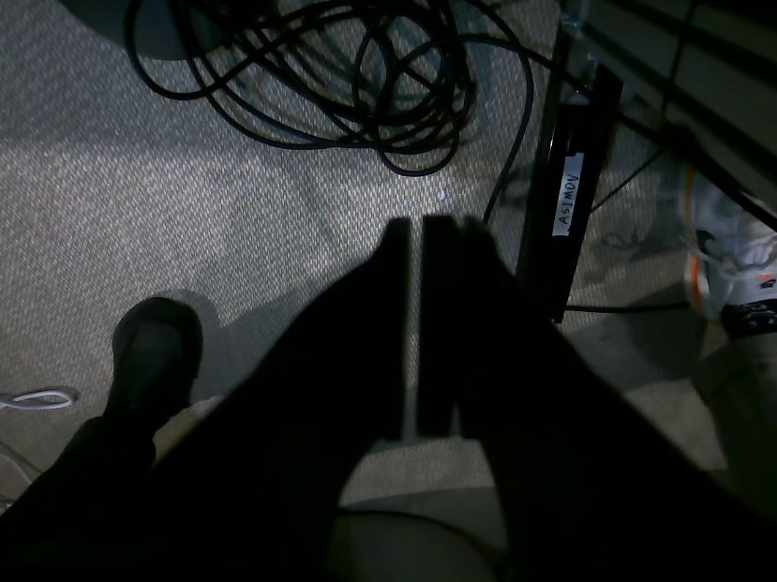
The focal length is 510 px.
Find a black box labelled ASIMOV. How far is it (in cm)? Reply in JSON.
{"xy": [569, 202], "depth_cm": 62.9}
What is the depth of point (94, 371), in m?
0.889
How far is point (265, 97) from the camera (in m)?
0.619
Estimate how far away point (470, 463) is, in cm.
108.6
